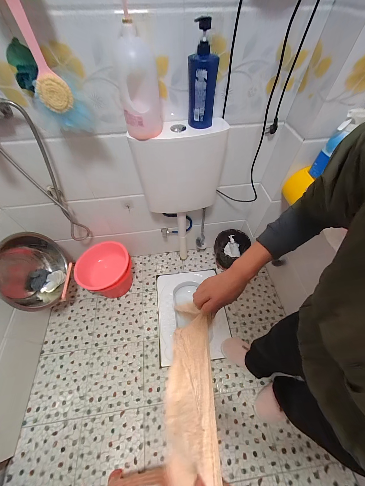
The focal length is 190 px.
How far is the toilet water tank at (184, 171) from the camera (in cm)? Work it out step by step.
Edge pixels: (127, 138), (228, 138)
True size: about 44.9 cm
Apparent size = 228 - 127 = 101 px
Distance = focal length * true size / apparent size = 190 * 44.9 / 101 = 84.5 cm
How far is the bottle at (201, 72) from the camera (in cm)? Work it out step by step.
Edge pixels: (203, 16), (203, 129)
True size: about 36.3 cm
Apparent size = 129 - 16 = 113 px
Distance = focal length * true size / apparent size = 190 * 36.3 / 113 = 61.0 cm
